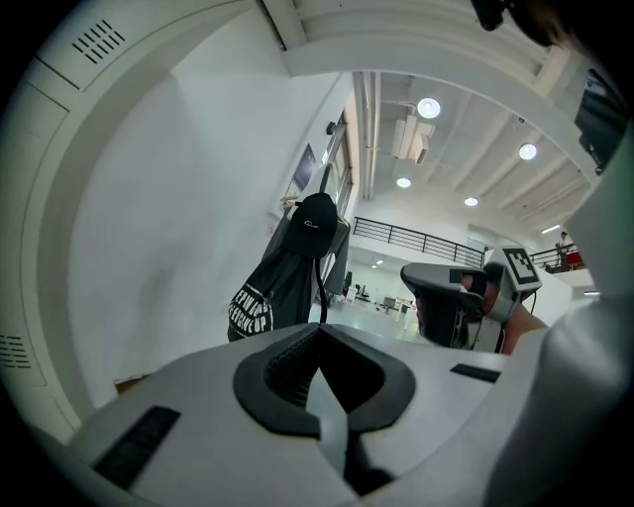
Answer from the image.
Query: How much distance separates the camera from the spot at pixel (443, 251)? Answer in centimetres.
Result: Somewhere near 514.3 centimetres.
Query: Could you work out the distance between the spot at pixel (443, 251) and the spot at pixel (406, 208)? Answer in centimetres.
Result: Just about 236.9 centimetres.
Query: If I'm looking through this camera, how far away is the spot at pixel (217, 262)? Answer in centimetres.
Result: The depth is 81.6 centimetres.
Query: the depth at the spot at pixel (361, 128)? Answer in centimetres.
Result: The depth is 308.5 centimetres.
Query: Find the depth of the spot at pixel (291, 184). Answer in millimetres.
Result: It's roughly 1289 millimetres from the lens.
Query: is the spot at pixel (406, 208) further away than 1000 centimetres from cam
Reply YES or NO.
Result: NO
